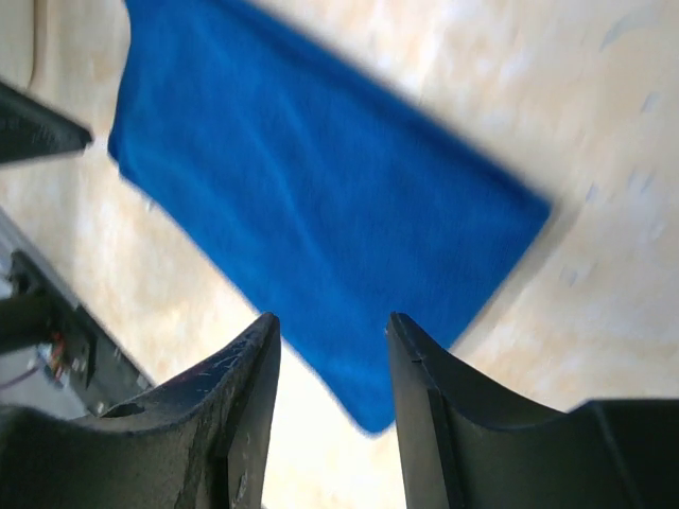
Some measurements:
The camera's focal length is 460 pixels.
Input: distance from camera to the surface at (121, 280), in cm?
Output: 42.1 centimetres
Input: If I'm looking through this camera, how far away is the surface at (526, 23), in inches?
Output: 6.9 inches
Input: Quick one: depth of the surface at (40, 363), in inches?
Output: 23.2 inches
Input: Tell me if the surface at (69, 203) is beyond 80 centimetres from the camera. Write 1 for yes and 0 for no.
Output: 0
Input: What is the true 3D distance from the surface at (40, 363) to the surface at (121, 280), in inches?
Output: 10.8 inches
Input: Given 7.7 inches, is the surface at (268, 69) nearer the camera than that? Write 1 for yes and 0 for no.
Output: 0
